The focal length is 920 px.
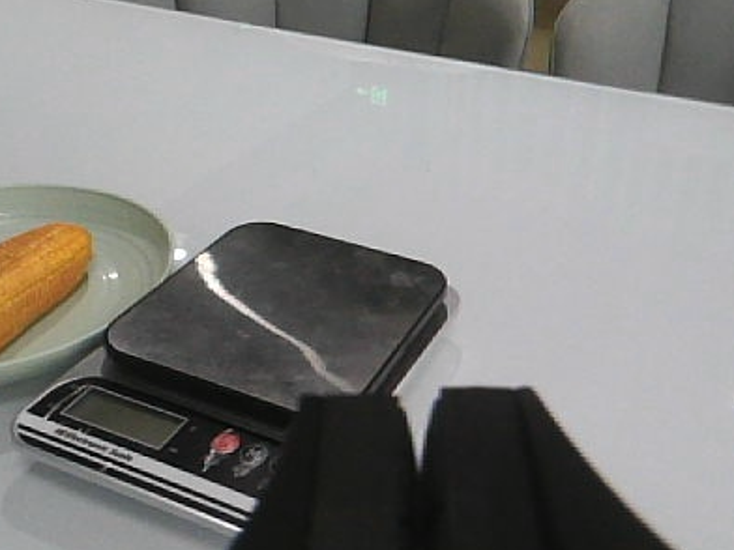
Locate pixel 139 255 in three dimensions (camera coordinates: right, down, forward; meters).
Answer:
(-0.137, -0.012, 0.564)

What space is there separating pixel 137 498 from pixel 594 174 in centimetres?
45.1

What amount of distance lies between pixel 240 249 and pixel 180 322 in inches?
2.91

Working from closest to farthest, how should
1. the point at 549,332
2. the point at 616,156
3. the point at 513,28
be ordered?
the point at 549,332 < the point at 616,156 < the point at 513,28

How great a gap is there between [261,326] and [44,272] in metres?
0.13

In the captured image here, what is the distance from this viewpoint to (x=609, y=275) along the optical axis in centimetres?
58.1

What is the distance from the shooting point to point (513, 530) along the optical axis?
0.08 metres

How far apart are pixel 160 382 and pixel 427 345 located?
0.13m

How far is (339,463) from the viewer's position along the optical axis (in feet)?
0.32

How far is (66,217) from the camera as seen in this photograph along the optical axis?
599mm

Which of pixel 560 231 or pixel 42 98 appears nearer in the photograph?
pixel 560 231

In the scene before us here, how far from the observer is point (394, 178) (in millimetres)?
695

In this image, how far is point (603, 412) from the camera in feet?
1.54

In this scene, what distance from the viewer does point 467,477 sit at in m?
0.09

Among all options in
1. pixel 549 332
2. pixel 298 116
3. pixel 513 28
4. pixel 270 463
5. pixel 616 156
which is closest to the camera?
pixel 270 463

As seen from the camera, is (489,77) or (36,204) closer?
(36,204)

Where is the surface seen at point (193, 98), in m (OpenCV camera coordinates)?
(-0.157, -0.160, 0.831)

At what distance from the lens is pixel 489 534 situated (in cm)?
8.4

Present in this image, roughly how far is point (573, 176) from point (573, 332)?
214 millimetres

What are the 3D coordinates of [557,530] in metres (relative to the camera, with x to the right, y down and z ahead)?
(0.017, 0.023, 0.084)

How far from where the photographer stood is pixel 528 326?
1.741 ft

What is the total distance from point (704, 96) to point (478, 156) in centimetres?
51.4

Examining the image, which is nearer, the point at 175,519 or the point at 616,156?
the point at 175,519
